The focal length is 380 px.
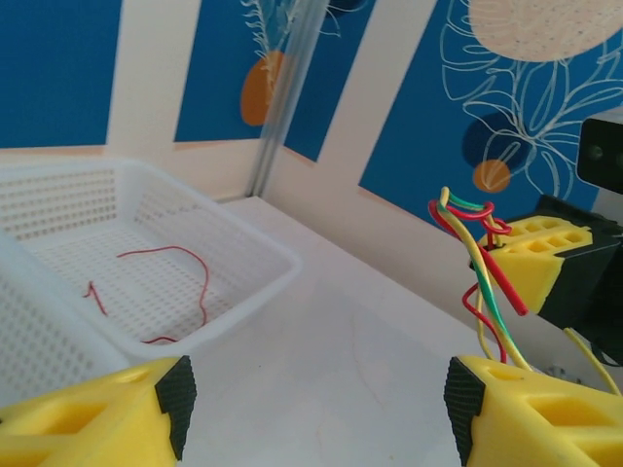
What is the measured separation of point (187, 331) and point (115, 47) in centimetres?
38.4

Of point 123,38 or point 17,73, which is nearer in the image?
point 17,73

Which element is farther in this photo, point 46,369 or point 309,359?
point 309,359

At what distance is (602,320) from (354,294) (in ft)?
1.55

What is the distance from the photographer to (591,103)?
0.59 meters

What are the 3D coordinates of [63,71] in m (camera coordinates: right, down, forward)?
(-0.305, -0.198, 0.464)

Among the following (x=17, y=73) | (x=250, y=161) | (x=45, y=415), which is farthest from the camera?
(x=250, y=161)

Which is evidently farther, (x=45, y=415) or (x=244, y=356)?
(x=244, y=356)

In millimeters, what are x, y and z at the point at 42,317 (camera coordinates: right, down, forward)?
(-221, 69, 310)

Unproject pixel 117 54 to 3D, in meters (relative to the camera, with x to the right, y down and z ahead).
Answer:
(-0.262, -0.239, 0.510)

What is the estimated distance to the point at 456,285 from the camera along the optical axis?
2.496 ft

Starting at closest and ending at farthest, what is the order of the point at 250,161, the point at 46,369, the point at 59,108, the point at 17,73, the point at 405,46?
the point at 46,369, the point at 17,73, the point at 59,108, the point at 405,46, the point at 250,161

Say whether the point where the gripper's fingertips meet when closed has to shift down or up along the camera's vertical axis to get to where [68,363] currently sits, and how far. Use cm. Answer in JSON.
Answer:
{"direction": "down", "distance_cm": 6.8}

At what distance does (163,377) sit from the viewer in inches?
3.11

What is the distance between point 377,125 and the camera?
773mm

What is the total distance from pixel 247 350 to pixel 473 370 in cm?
43.3

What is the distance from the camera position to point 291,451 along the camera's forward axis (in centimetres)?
38.2

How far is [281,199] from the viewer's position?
0.93 metres

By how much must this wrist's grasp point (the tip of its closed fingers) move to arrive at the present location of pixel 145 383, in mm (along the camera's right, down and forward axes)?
(-35, -5, -18)

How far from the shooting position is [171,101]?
620mm

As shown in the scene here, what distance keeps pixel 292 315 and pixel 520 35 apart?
1.909 ft

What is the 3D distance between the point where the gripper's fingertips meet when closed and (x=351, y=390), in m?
0.42

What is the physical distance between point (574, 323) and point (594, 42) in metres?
0.56

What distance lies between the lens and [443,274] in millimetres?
770

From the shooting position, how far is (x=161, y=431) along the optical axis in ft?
0.26

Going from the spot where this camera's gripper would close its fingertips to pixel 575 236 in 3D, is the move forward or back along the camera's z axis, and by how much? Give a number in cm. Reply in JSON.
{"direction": "forward", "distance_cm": 12.3}

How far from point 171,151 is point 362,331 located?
1.470 ft
